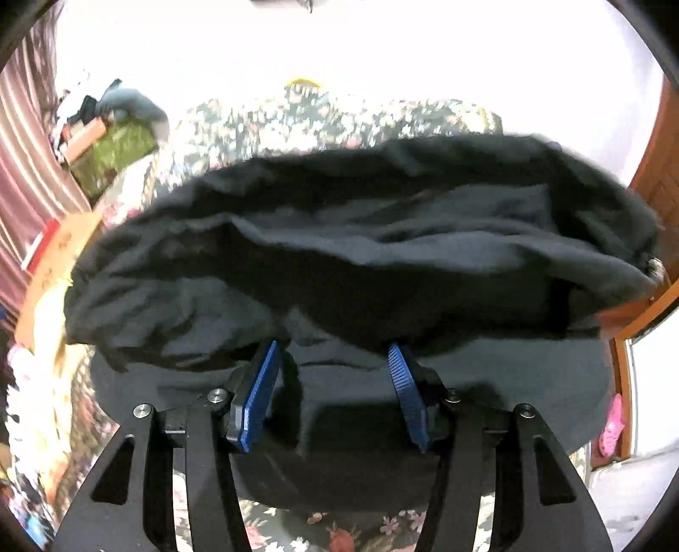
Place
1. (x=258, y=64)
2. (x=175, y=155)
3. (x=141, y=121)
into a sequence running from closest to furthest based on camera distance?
1. (x=175, y=155)
2. (x=258, y=64)
3. (x=141, y=121)

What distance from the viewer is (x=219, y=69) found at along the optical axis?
888mm

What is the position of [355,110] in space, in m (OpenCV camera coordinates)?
(0.047, -0.333, 0.431)

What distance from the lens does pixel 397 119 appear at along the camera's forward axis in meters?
0.412

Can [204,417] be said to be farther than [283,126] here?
No

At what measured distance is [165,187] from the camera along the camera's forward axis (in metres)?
0.387

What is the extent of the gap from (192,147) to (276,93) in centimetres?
23.1

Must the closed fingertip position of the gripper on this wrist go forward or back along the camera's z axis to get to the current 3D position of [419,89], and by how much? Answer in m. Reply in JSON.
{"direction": "forward", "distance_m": 0.781}

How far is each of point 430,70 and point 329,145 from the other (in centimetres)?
90.8

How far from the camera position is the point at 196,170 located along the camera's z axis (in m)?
0.398

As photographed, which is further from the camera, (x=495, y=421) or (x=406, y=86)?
(x=406, y=86)

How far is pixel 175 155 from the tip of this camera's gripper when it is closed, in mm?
495

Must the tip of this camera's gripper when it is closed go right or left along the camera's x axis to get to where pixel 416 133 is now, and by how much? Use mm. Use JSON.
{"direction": "right", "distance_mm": 155}

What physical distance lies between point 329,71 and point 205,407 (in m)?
1.293

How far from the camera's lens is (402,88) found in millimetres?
924

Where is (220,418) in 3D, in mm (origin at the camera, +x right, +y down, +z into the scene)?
(-34, 43, 68)

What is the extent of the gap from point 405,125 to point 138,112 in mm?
1441

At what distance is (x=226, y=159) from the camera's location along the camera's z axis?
0.404m

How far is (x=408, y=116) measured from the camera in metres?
0.412

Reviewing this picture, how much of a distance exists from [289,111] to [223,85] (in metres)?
0.932

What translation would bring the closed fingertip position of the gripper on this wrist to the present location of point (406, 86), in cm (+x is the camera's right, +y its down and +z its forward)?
(34.1, -92.1, 78.1)

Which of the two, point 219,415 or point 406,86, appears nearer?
point 219,415

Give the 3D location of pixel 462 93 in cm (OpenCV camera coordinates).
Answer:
(60.7, -86.9, 86.2)

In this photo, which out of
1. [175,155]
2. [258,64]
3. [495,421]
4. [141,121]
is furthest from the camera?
[141,121]

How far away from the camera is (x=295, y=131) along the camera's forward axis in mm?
445

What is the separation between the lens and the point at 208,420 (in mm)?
63

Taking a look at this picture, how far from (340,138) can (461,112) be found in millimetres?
268
